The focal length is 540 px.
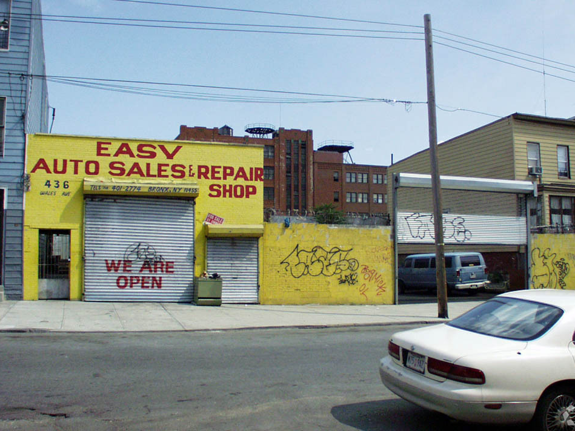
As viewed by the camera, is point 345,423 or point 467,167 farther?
point 467,167

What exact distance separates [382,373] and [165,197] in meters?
13.1

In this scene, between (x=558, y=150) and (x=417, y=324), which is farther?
(x=558, y=150)

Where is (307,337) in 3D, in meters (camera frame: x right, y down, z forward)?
(0.45, 2.79, 12.28)

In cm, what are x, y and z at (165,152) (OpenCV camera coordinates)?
(-420, -216, 1845)

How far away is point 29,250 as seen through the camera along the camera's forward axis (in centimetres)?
1684

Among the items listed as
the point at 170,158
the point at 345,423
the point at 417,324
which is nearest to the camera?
the point at 345,423

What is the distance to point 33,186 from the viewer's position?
17009 mm

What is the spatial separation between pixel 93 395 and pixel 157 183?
11869mm

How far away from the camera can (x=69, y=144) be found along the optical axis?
1754 cm

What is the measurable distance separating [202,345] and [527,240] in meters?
17.7

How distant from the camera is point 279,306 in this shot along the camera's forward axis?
18.6 m

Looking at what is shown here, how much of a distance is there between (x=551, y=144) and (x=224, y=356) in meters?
25.1

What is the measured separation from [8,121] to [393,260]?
14.3m

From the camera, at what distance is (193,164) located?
1875cm

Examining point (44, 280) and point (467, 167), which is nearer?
point (44, 280)

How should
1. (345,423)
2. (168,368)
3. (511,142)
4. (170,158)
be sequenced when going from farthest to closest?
1. (511,142)
2. (170,158)
3. (168,368)
4. (345,423)

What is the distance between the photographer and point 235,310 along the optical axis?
1701 centimetres

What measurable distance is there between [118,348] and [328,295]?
1080 cm

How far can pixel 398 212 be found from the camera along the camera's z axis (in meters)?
21.2

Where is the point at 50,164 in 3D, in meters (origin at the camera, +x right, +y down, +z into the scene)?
(-7.66, -1.65, 17.25)

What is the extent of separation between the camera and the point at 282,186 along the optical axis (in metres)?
76.5

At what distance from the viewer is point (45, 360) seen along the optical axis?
8.67 metres
